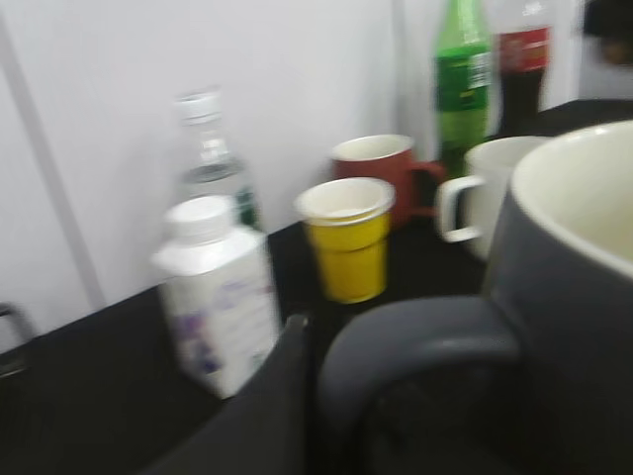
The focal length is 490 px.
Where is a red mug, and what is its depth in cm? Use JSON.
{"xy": [386, 157], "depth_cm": 46.5}
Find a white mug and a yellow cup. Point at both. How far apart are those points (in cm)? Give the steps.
White mug: pixel (491, 162), depth ≈ 40.9 cm
Yellow cup: pixel (346, 212), depth ≈ 38.1 cm
Offset in the image plane ≈ 12.9 cm
Depth offset = 40.9 − 38.1 = 2.8 cm
Straight-line distance = √(offset in the image plane² + depth offset²) = √(12.9² + 2.8²) = 13.2 cm
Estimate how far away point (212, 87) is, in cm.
46.5
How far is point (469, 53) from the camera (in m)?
0.503
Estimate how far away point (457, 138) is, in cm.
53.4
